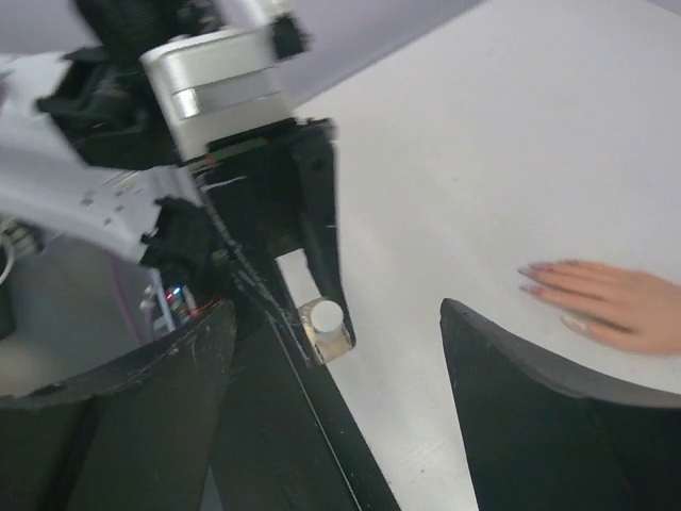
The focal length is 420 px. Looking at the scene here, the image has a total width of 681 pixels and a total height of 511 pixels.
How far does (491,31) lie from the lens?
2.246ft

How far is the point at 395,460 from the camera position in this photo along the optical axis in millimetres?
423

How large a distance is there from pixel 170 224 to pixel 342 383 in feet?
0.852

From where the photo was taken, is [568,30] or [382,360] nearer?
[382,360]

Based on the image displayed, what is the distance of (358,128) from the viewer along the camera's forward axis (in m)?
0.652

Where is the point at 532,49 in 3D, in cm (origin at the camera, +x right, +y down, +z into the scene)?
(29.8, -33.0, 64.3)

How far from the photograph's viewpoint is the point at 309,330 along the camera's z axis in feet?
0.731

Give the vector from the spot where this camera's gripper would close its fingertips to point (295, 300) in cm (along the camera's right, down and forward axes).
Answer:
(-5.9, 3.4, 38.9)

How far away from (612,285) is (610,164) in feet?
0.609

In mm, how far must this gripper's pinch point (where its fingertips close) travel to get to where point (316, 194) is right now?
88

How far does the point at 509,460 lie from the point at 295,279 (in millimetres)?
474

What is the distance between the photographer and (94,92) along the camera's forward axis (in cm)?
25.8

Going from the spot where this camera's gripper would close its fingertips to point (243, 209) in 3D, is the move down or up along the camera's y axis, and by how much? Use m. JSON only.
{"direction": "up", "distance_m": 0.043}

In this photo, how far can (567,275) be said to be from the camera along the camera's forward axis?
1.483ft

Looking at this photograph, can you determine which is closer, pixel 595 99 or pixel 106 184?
pixel 106 184

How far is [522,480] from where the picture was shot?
0.274 ft

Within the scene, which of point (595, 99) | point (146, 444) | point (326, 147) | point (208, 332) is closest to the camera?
point (146, 444)

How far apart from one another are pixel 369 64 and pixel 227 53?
2.093 feet

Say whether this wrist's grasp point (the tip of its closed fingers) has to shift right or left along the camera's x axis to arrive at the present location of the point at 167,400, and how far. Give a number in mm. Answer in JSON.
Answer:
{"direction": "left", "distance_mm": 36}

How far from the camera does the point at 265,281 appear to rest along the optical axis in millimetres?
225

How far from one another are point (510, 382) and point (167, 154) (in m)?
0.264

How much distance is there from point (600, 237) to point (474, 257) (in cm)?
14.4

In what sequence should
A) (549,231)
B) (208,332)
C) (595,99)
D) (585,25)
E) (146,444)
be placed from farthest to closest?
(585,25), (595,99), (549,231), (208,332), (146,444)

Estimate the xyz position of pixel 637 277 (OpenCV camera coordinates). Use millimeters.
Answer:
(307, 17, 426)

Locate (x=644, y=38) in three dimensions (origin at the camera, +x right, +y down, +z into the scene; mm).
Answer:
(440, -323, 600)

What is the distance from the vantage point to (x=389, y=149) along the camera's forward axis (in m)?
0.616

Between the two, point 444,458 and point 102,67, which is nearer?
point 102,67
